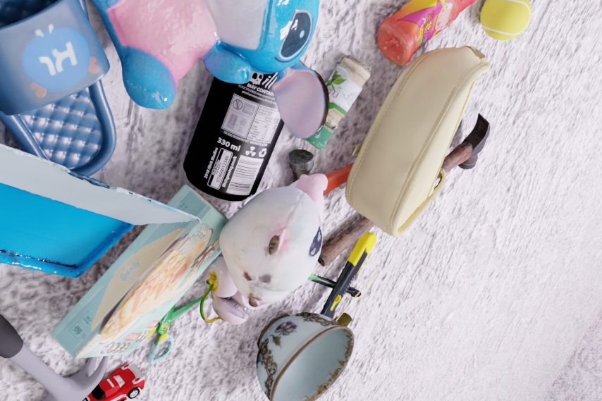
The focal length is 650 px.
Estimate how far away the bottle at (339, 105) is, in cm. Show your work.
Endpoints: (359, 61), (308, 142)
Physical size: about 11.2 cm
Apparent size = sqrt((359 - 308)^2 + (142 - 61)^2) = 96 px
Distance from the camera = focal length * physical size / apparent size = 650 * 11.2 / 96 = 75.8 cm
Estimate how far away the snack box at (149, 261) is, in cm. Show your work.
Endpoints: (213, 206), (76, 358)
Physical size: about 21.4 cm
Apparent size = sqrt((213 - 76)^2 + (358 - 206)^2) = 205 px
Distance from the camera = focal length * physical size / apparent size = 650 * 21.4 / 205 = 67.9 cm
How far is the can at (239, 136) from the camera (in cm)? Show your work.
Endpoints: (257, 72), (213, 196)
Physical size: about 13.0 cm
Apparent size = sqrt((257 - 213)^2 + (196 - 72)^2) = 132 px
Distance from the camera = focal length * physical size / apparent size = 650 * 13.0 / 132 = 64.0 cm
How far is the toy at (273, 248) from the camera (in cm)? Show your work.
Endpoints: (275, 187), (274, 302)
Physical size: about 12.5 cm
Apparent size = sqrt((275 - 274)^2 + (302 - 187)^2) = 115 px
Distance from the camera = focal length * physical size / apparent size = 650 * 12.5 / 115 = 70.7 cm
